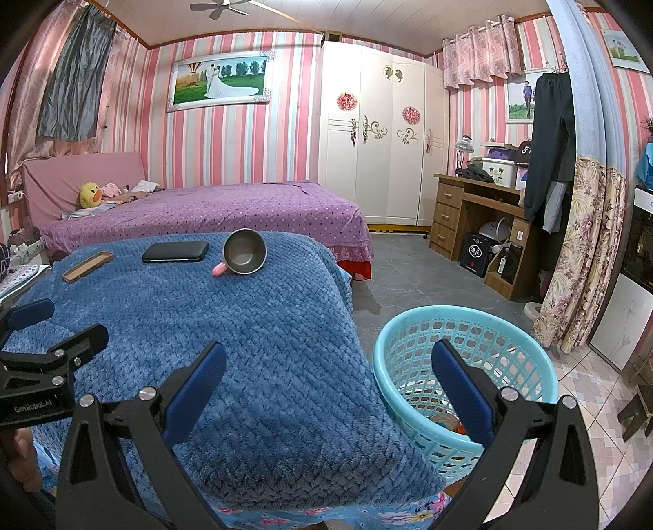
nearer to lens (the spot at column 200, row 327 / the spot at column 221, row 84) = the spot at column 200, row 327
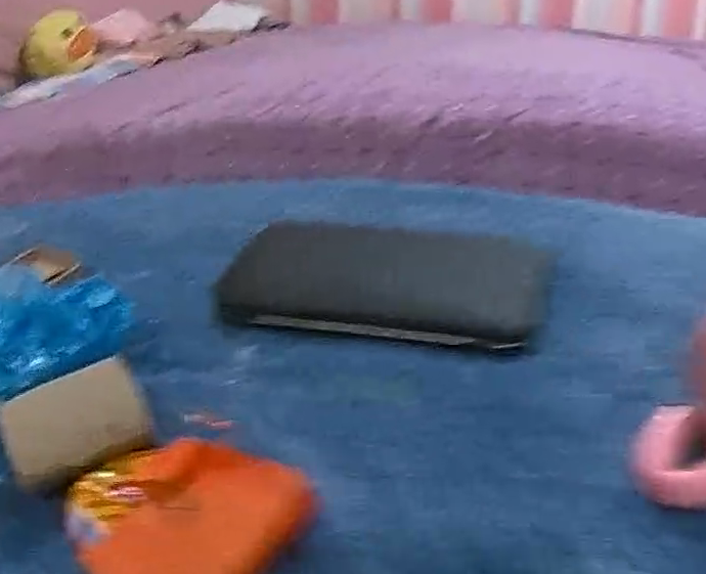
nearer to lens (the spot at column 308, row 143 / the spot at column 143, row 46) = the spot at column 308, row 143
